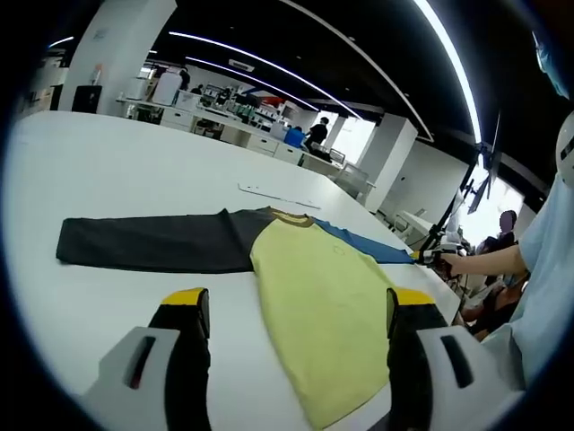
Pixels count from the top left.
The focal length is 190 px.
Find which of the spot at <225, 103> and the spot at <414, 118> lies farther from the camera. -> the spot at <225, 103>
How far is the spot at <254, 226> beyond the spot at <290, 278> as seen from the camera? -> 8.3 cm
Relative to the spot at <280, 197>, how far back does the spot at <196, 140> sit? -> 19.0 cm
